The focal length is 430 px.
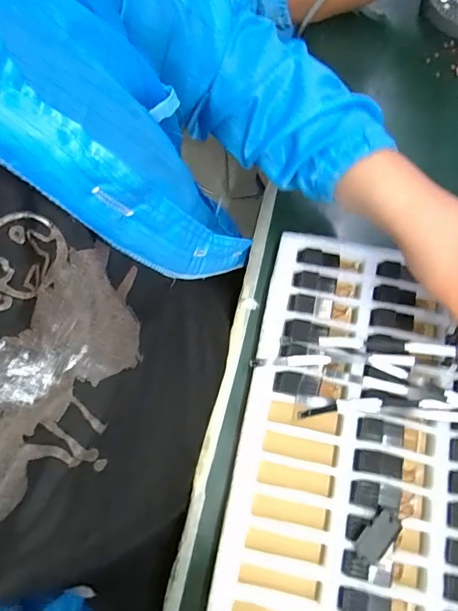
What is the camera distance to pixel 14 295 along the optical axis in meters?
0.188

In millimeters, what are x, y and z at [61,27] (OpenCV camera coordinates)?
(-70, -116, 171)

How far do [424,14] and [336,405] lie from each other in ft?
1.675

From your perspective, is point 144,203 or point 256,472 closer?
point 144,203

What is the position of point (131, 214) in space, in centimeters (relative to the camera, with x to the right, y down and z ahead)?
(-4.7, -4.5, 20.8)

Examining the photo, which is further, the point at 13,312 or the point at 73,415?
the point at 73,415

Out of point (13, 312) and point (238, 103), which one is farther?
point (238, 103)

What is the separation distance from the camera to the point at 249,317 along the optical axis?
1.426ft

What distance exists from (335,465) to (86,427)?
0.219m

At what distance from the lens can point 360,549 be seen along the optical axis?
34.6 cm

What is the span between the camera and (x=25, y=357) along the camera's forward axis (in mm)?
204

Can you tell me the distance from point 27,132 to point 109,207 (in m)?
0.047

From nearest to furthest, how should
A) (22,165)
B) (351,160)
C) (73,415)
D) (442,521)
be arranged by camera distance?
(22,165), (73,415), (351,160), (442,521)

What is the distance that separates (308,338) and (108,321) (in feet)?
0.728

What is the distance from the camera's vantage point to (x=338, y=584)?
35.0 centimetres

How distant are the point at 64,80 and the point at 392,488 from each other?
372 mm

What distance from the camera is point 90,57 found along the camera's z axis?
185mm

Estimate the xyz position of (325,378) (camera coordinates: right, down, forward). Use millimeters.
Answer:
(88, 65, 390)

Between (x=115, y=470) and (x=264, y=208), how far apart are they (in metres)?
0.287

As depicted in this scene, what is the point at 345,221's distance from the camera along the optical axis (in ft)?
1.496

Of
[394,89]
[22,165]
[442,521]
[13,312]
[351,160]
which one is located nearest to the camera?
[22,165]

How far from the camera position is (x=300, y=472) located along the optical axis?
1.232 ft

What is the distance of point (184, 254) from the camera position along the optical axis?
10.75 inches
